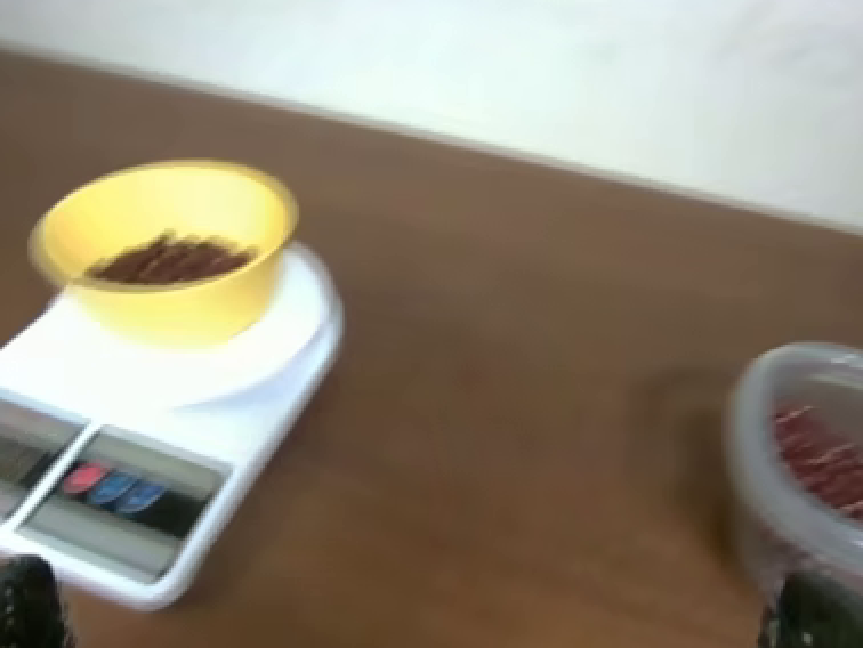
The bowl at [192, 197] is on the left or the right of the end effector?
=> The bowl at [192, 197] is positioned to the gripper's left.
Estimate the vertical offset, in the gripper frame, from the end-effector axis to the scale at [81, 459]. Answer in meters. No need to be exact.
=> The gripper's vertical error to the scale at [81, 459], expressed in its own frame, is 0.12 m down.
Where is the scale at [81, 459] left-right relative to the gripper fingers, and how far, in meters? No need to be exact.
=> Laterally, the scale at [81, 459] lies away from the gripper tips by 0.15 m left.
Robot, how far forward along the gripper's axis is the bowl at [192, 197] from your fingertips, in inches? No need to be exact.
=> Only counting the approach direction, the bowl at [192, 197] is forward of the fingertip plane by 13 in.
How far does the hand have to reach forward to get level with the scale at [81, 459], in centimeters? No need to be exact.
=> The fingertips would draw level with the scale at [81, 459] after a forward move of 20 cm.
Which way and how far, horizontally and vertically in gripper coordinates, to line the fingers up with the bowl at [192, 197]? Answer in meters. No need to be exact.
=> In gripper coordinates, pointing the fingers straight at the bowl at [192, 197] calls for a shift of 0.13 m left and 0.03 m down.
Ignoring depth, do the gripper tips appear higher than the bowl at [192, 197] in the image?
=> No.
